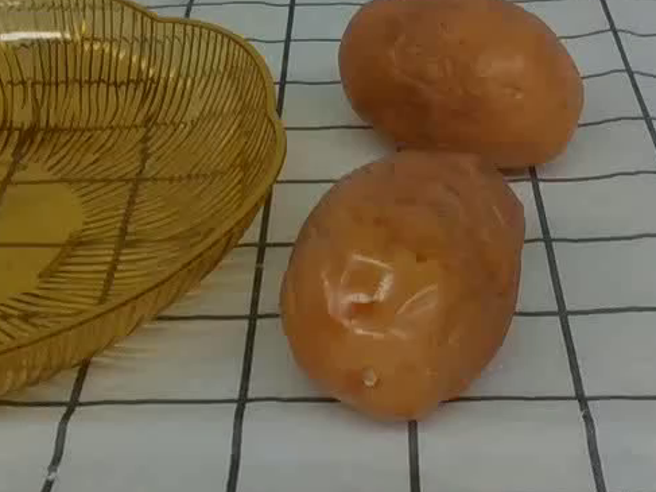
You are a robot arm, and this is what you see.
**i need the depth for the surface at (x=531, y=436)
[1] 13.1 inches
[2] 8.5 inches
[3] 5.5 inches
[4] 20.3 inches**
1

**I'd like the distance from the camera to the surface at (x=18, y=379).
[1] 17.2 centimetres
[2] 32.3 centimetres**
2

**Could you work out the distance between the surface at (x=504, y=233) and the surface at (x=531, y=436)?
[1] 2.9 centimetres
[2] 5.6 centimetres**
2

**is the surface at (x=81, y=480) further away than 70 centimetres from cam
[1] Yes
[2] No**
2

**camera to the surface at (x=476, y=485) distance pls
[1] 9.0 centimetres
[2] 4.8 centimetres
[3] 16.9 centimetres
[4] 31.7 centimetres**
4

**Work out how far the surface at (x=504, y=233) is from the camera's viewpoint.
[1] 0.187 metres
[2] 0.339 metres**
2

